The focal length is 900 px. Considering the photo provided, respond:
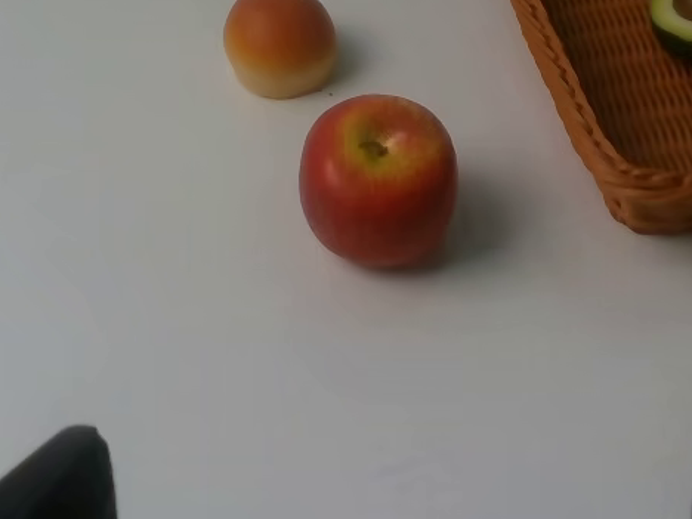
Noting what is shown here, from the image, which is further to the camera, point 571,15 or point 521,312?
point 571,15

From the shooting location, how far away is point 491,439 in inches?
16.35

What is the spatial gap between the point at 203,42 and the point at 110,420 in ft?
0.883

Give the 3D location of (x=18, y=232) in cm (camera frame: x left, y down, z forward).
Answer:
(17.6, -1.5, 49.2)

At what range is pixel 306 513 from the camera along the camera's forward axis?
396 mm

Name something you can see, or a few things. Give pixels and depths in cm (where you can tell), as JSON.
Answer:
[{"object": "apple", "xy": [377, 179], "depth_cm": 42.2}, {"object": "small round bun", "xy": [280, 40], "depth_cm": 52.0}, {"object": "basket", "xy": [592, 92]}]

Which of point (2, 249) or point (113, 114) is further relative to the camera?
point (113, 114)

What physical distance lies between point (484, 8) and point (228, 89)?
183 mm

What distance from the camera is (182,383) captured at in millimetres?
436

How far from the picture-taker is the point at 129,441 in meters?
0.419

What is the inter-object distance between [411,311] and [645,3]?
0.268m

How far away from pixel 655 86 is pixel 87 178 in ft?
1.090

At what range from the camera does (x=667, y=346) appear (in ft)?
1.453

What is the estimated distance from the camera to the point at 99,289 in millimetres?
470

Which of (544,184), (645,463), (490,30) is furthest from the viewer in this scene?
(490,30)

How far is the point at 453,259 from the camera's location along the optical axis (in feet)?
1.563

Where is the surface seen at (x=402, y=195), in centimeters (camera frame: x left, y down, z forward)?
(-2.7, -3.0, 42.2)

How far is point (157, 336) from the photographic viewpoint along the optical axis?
0.452 metres
